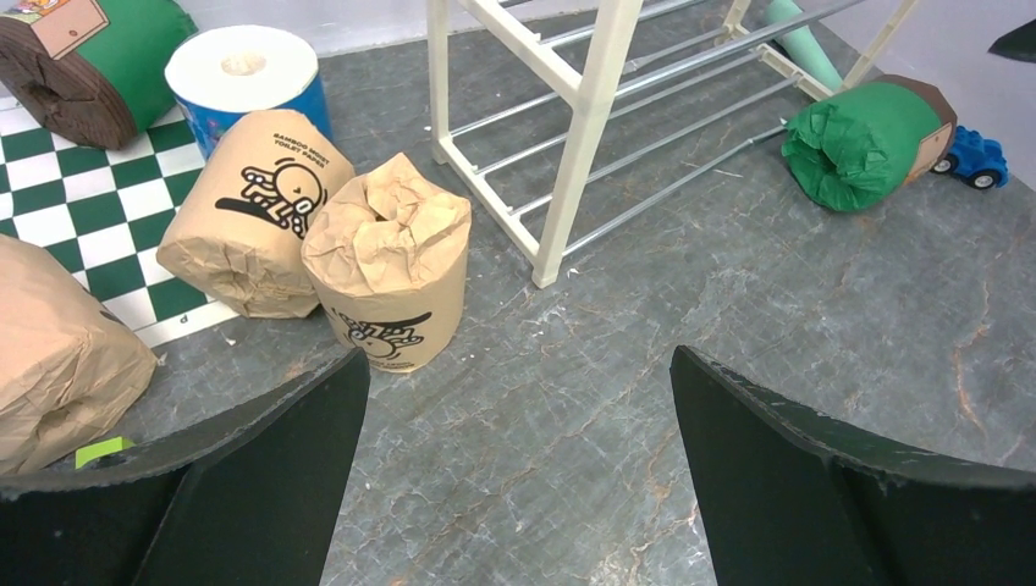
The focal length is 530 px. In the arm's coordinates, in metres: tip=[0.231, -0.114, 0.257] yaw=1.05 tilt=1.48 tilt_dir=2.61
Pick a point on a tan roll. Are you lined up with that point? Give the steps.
Tan roll: pixel (275, 170)
Going straight down, the gripper lands at: (487, 529)
Error right in the picture ~ -0.157 m
Error up in the picture ~ 0.206 m
Picture right, in the arm's axes = (cos(yaw), sin(yaw)) = (cos(1.05), sin(1.05)) = (0.498, 0.867)
Picture up, in the arm's axes = (-sin(yaw), cos(yaw)) = (-0.867, 0.498)
Move = error right * picture right + error up * picture up = -0.157 * (0.498, 0.867) + 0.206 * (-0.867, 0.498) = (-0.257, -0.034) m
Target = tip + move = (0.231, -0.114) + (-0.257, -0.034) = (-0.026, -0.148) m
Distance to move = sqrt((-0.257)**2 + (-0.034)**2) = 0.259 m
Lined up (within 0.02 m)? 0.259 >= 0.02, so no
